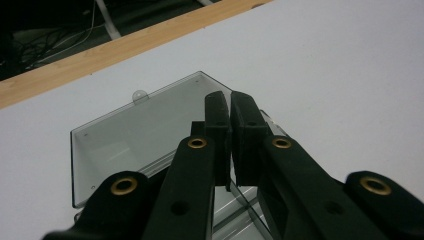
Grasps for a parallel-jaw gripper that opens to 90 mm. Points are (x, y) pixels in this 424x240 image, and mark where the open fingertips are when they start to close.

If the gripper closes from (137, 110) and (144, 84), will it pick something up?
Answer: Yes

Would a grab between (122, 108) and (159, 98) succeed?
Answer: No

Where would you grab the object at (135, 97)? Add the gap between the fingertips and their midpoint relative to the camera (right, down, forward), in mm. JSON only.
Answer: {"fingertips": [[121, 106], [159, 90]], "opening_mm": 53, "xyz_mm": [-96, -30, 291]}

